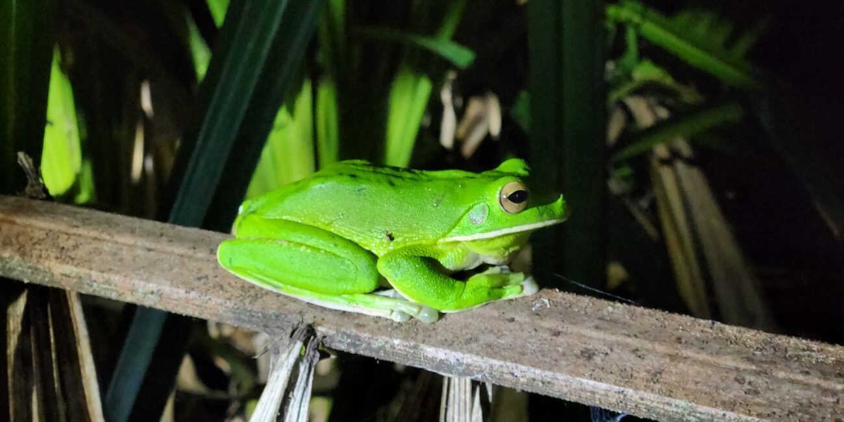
[request] What's farther from the viewpoint: the spot at pixel x=162, y=249 or the green leaf at x=60, y=134? Answer in a sentence.
[reply] The green leaf at x=60, y=134 is the more distant one.
[request] distance the spot at pixel x=21, y=233 and the green leaf at x=60, y=134
Give it in cm. Tell me briefly.
[reply] Estimated: 8.6 centimeters.
[request] Compute the depth of the spot at pixel x=113, y=277 in camera coordinates. Give it in cm. Tell me briefly.
[reply] Approximately 16.6 centimeters.
[request] Please report the distance between the lens and the spot at pixel x=21, y=233. Give it in cm. Answer in a sentence.
[reply] I'd estimate 17.7 centimeters.
[request] Depth reading at the spot at pixel x=787, y=243? Give it in cm. Answer in a sentence.
[reply] I'd say 25.6 centimeters.
